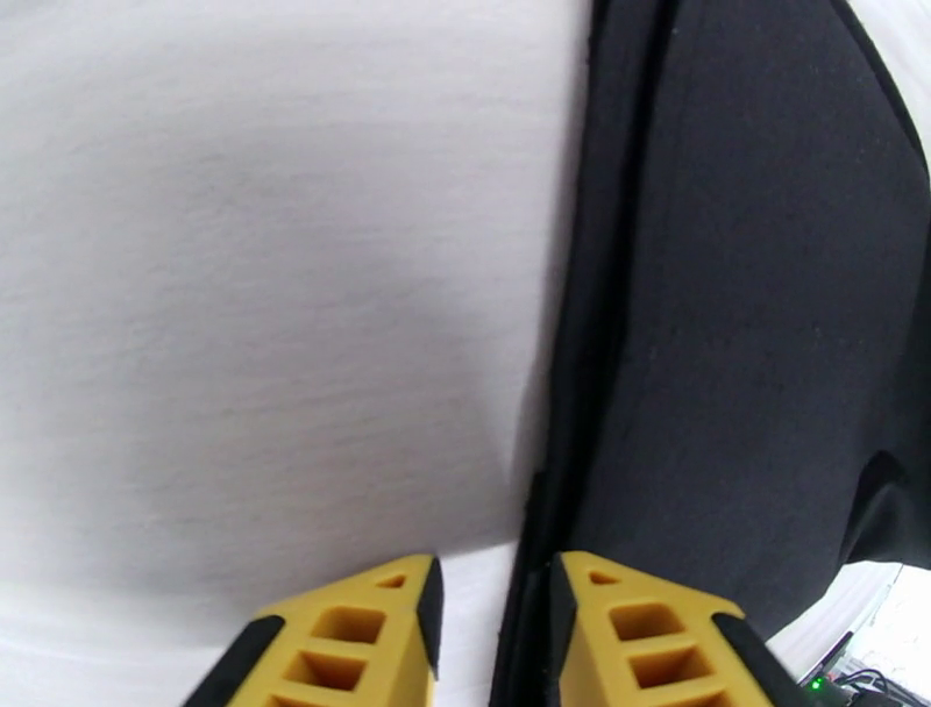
To center the black garment near (745,348) on the gripper's axis, what sideways and vertical motion is required? [cm]
Answer: right: 6.1, then up: 3.6
What advance is still needed to bring the fingertips level with the black garment near (745,348)? [cm] Leave out the unit.
Answer: 3.4
